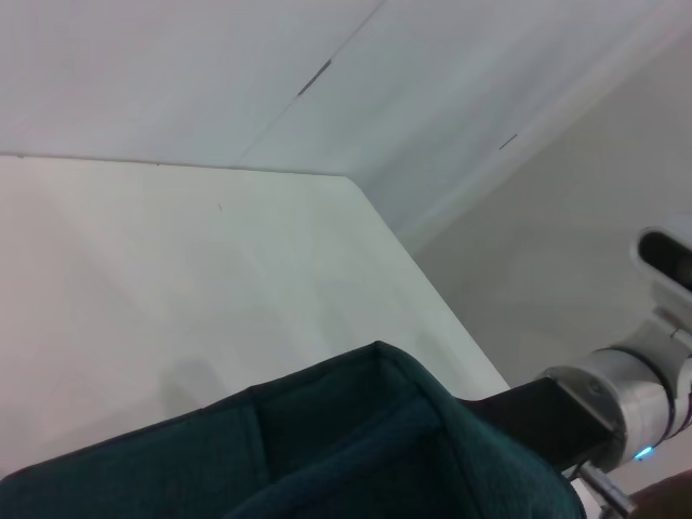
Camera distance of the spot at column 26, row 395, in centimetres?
34.4 cm.

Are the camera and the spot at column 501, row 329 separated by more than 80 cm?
Yes.

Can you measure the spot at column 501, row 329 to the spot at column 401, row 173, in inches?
23.6 in.

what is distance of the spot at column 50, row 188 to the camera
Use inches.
17.9 in.

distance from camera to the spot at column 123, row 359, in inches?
16.0 in.

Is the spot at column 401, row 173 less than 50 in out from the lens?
Yes.

